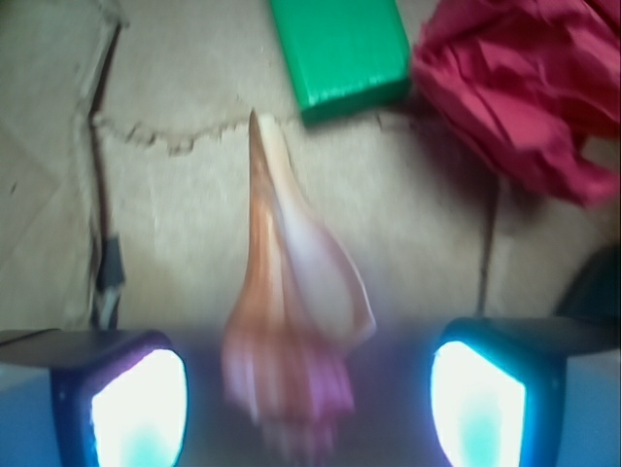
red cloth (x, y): (526,88)
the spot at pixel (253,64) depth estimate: 0.087 m.
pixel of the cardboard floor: (184,214)
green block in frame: Yes.
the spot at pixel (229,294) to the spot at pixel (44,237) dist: 0.056 m.
